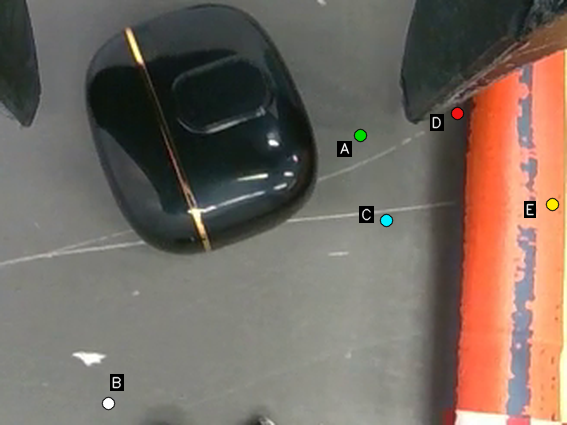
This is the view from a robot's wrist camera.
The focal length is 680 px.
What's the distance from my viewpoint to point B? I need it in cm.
14.3 cm

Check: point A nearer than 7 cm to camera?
no

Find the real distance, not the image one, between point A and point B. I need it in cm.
8.2 cm

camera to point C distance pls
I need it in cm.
15.5 cm

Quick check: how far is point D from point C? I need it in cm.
3.1 cm

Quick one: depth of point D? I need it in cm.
16.2 cm

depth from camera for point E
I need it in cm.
14.2 cm

